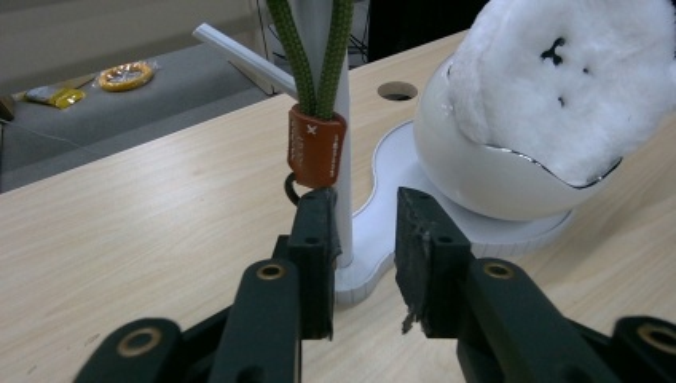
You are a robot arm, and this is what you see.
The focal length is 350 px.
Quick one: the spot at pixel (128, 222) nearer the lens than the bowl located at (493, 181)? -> no
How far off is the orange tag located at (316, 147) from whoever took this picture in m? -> 0.135 m
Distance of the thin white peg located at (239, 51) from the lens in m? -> 0.146 m
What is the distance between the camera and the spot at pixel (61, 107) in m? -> 1.743 m
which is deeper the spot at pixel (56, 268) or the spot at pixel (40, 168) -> the spot at pixel (40, 168)
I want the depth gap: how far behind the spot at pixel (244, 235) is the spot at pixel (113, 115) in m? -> 1.410 m
